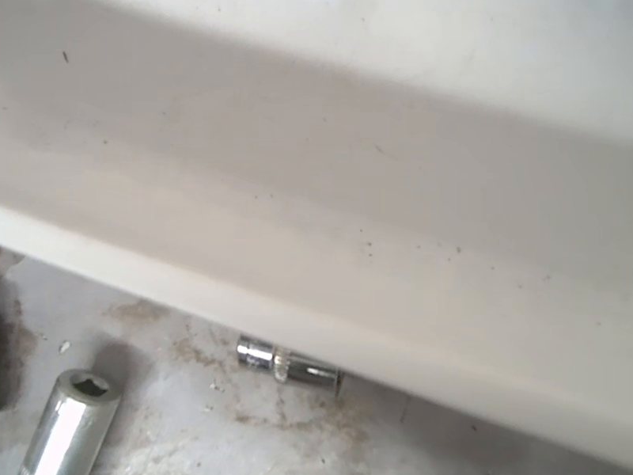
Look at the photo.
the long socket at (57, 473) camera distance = 139 millimeters
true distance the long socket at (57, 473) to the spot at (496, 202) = 128 millimeters
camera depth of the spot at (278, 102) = 138 millimeters
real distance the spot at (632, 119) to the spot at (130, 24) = 130 millimeters
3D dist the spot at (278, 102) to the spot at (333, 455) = 86 millimeters
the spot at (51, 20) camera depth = 153 millimeters
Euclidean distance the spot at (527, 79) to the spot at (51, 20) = 131 millimeters
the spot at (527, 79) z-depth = 126 millimeters
